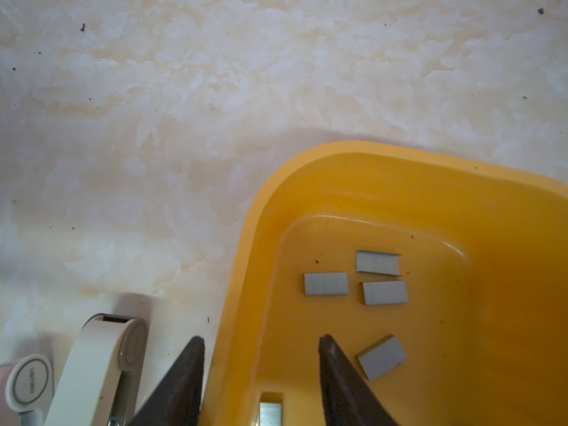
* **depth reading for the yellow tray near (402, 154):** 11 centimeters
* **more distant: the spot at pixel (384, 251) or the spot at pixel (313, 100):** the spot at pixel (313, 100)
* **the spot at pixel (286, 353) camera distance:** 14 centimeters
* **distance from camera to the spot at pixel (400, 347):** 15 centimeters
* **the spot at pixel (131, 331) camera distance:** 13 centimeters
